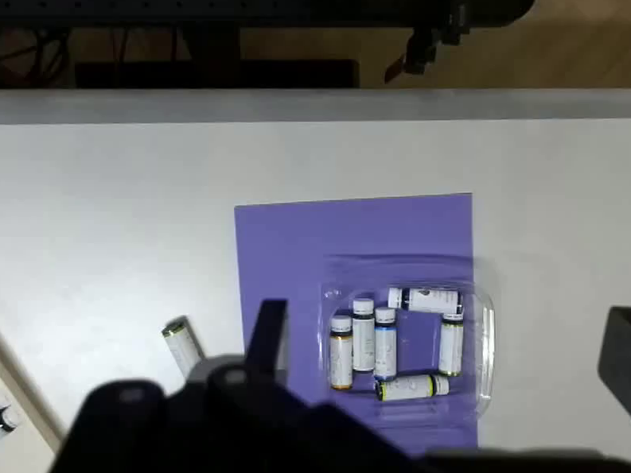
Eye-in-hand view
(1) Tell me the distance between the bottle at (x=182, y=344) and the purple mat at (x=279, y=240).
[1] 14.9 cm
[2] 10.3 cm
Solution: 1
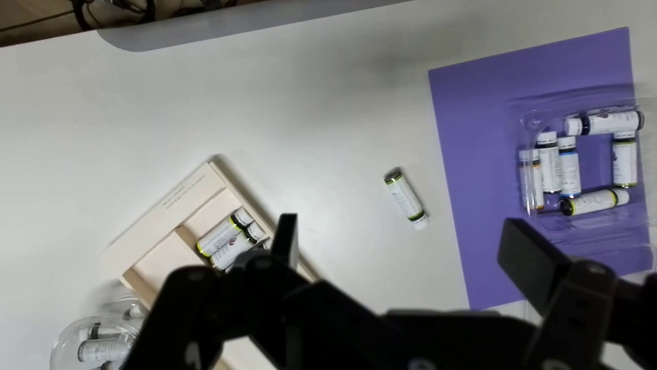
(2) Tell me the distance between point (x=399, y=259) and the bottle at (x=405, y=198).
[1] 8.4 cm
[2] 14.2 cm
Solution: 1
